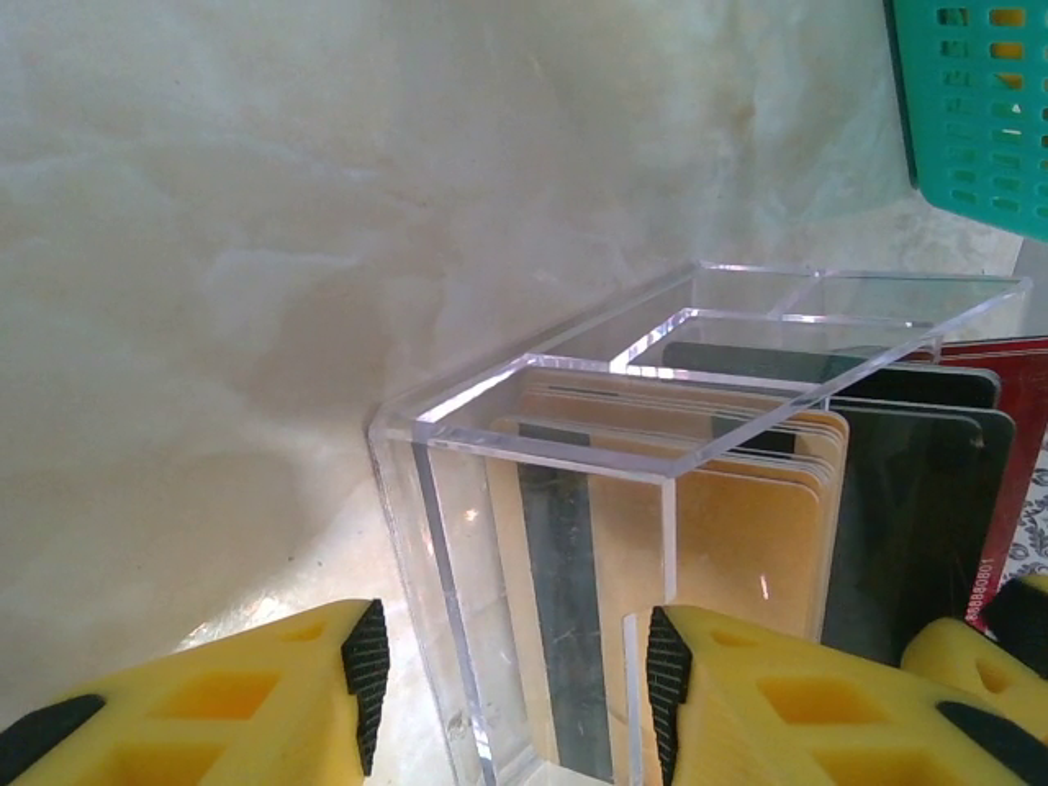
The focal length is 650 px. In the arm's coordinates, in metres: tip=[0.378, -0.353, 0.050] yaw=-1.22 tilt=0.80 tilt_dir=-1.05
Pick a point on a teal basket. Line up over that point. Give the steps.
Teal basket: at (973, 58)
Spot straight below the gripper: (391, 549)
Offset right in the picture ≈ 0.183 m
Offset up in the picture ≈ 0.097 m
Picture right, in the arm's axes = (cos(yaw), sin(yaw)) = (cos(-1.22), sin(-1.22)) = (0.344, -0.939)
Picture up, in the arm's axes = (-sin(yaw), cos(yaw)) = (0.939, 0.344)
Move = offset right × picture right + offset up × picture up = 0.183 × (0.344, -0.939) + 0.097 × (0.939, 0.344) = (0.154, -0.138) m
New position = tip + move = (0.378, -0.353) + (0.154, -0.138) = (0.532, -0.491) m
Length of the move = √(0.154² + (-0.138)²) = 0.207 m
Lined up to begin with (within 0.02 m)? 0.207 ≥ 0.02, so no
